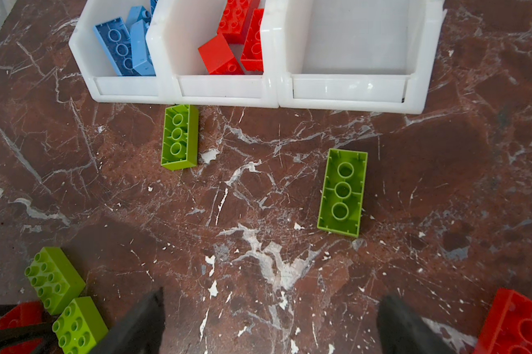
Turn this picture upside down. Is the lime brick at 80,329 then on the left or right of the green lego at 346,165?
right
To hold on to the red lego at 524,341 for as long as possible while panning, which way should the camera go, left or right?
right
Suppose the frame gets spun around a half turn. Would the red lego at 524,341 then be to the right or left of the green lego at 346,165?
left
